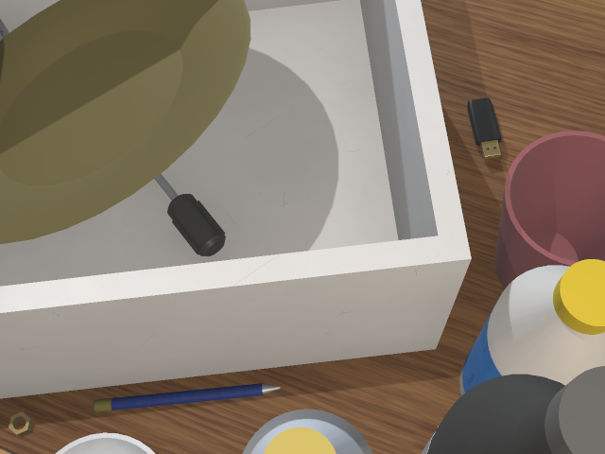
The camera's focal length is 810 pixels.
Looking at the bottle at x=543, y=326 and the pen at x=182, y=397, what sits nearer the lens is the bottle.
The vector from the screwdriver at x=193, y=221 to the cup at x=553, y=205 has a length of 24.0 cm.
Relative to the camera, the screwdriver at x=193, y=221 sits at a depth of 54.8 cm.
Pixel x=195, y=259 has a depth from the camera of 56.2 cm.
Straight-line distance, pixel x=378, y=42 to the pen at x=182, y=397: 26.7 cm.
